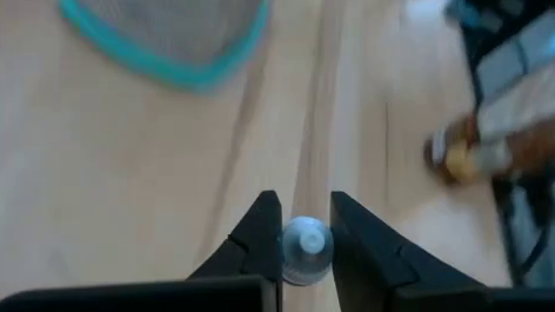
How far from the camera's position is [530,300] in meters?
0.04

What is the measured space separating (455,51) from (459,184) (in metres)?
0.19

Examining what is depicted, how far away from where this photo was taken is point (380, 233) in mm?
78

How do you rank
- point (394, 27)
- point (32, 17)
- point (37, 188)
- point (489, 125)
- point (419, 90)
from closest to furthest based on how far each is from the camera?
point (37, 188)
point (32, 17)
point (489, 125)
point (419, 90)
point (394, 27)

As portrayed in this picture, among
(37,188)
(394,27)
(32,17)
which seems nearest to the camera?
(37,188)

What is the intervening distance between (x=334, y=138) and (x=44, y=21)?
0.20 meters

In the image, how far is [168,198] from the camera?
20.6 cm

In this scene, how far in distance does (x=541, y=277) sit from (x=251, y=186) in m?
0.25

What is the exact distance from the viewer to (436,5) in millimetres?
474

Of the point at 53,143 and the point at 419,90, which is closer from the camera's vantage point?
the point at 53,143

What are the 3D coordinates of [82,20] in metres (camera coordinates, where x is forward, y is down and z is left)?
(0.219, -0.080, 0.115)

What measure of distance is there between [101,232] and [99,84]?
0.09 meters

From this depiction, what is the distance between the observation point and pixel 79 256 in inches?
6.87

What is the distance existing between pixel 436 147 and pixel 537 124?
7.2cm

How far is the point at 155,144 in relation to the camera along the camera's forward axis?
21.7 cm

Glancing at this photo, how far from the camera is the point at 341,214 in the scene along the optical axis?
89 millimetres

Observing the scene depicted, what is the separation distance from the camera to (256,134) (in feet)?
0.83

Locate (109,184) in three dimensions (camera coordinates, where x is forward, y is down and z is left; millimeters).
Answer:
(195, 14, 86)

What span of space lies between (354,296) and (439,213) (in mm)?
245

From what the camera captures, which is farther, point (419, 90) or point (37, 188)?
point (419, 90)

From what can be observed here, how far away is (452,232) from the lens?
0.957 ft

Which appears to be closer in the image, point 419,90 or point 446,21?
point 419,90

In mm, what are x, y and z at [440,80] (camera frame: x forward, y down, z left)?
(391, -78, -168)
